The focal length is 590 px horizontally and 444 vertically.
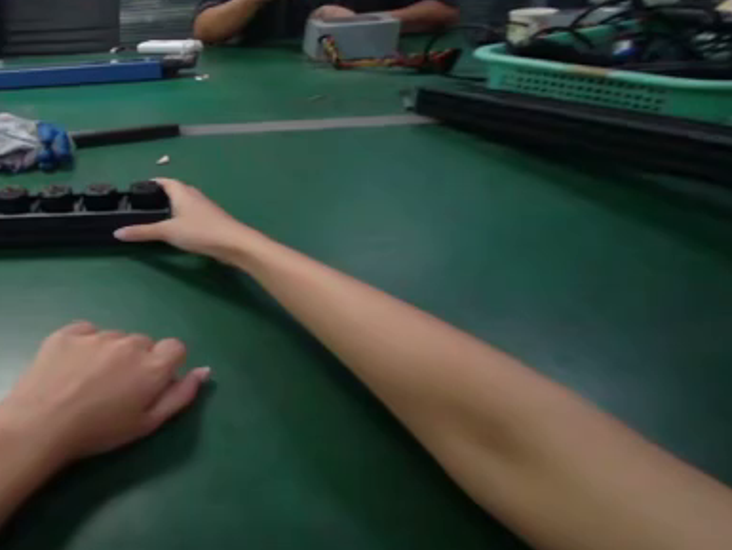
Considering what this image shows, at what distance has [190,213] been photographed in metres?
0.460

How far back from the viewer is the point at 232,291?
0.469 metres

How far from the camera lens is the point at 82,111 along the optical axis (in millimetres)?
903

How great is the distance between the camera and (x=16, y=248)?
0.472m

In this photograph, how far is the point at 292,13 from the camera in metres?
1.525

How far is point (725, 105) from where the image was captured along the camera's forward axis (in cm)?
80.3

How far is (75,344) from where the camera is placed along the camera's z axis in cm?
30.7

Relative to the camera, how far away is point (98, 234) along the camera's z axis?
0.493m
